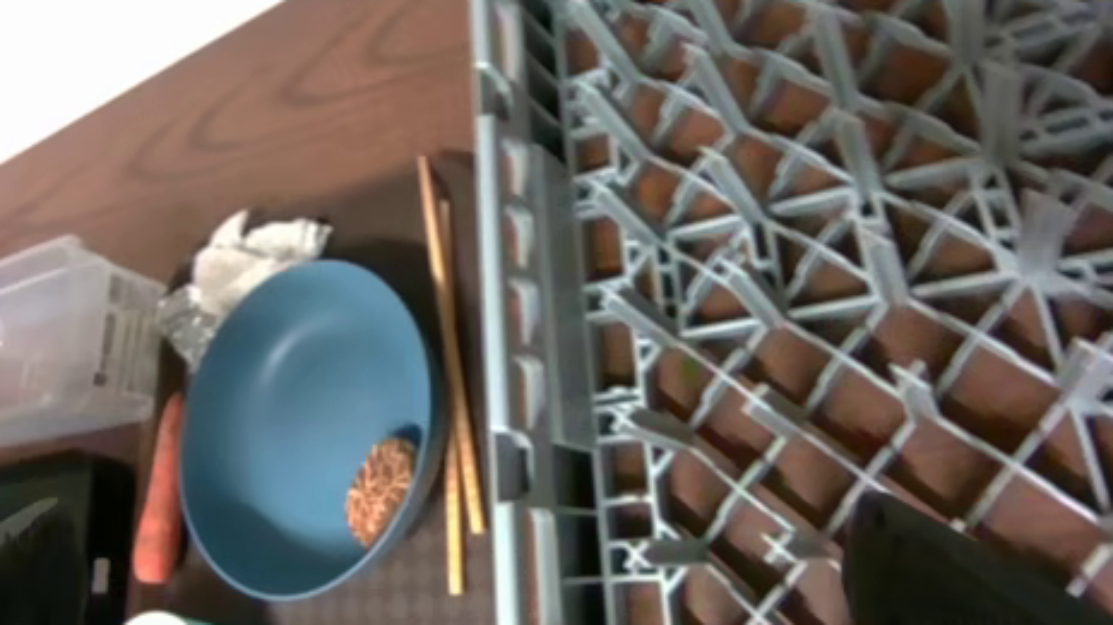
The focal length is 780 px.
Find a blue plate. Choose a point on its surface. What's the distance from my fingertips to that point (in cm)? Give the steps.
Where the fingertips would meet: pixel (471, 563), depth ~ 9.5 cm
Blue plate: pixel (313, 381), depth ~ 53.0 cm
Forward = object depth - fingertip depth = 53.0 - 9.5 = 43.5 cm
Right of the fingertips ~ -10.8 cm
Down from the fingertips ~ 3.6 cm
Total distance = sqrt(forward**2 + right**2 + down**2) = sqrt(43.5**2 + (-10.8)**2 + 3.6**2) = 45.0 cm
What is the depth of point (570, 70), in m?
0.48
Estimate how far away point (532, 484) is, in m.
0.34
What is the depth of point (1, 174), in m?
0.88
